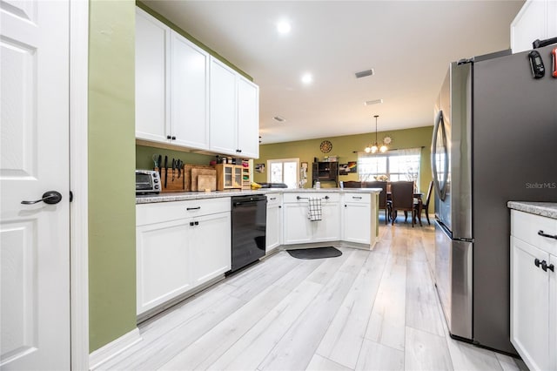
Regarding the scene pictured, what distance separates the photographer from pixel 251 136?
3041 mm

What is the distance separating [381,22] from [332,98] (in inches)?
80.0

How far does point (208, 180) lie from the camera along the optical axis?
2.53m

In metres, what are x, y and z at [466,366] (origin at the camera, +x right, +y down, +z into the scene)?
(1.00, 0.96, 1.14)

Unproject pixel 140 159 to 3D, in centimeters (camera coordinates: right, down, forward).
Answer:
(-130, -24, 203)

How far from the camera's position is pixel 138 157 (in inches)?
79.0

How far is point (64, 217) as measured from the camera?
40.8 inches

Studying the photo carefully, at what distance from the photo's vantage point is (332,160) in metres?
7.72

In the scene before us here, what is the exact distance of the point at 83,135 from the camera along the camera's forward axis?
1092 millimetres

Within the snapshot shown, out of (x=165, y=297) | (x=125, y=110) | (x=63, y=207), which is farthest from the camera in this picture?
(x=165, y=297)

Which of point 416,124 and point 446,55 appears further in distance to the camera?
point 416,124

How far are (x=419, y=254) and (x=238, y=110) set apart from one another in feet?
10.3

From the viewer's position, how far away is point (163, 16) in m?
2.12

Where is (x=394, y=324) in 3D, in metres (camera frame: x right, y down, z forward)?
(0.81, 0.96, 1.49)

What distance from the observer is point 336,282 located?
2.12 m

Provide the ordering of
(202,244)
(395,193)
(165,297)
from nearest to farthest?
1. (165,297)
2. (202,244)
3. (395,193)

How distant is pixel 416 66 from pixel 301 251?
306 cm

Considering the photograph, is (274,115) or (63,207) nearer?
(63,207)

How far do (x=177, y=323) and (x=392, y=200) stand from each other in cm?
501

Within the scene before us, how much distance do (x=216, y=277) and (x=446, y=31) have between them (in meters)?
3.48

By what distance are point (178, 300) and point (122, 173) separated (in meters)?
1.10

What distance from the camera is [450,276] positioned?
1393 mm

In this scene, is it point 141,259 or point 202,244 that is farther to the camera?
point 202,244
